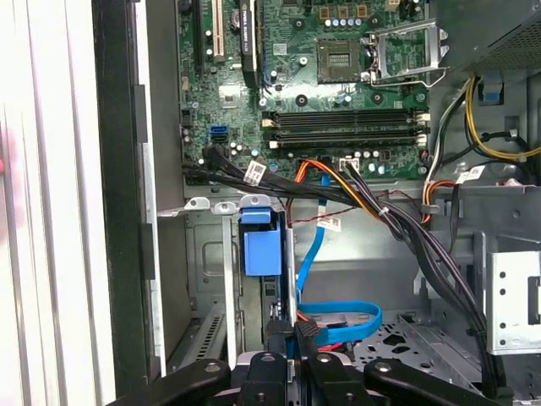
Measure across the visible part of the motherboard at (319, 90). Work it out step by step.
True span ≈ 24.5 cm
Endpoints: (180, 90), (426, 90)
Apparent span = 426 − 180 = 246 px
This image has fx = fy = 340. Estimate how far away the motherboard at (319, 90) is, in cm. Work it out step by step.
Depth = focal length × true span / apparent span = 340 × 24.5 / 246 = 33.9 cm
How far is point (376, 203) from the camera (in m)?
0.281
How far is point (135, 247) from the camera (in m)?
0.182
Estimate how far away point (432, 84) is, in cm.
32.9
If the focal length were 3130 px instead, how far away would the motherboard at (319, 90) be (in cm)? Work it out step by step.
Depth = focal length × true span / apparent span = 3130 × 24.5 / 246 = 311.7 cm
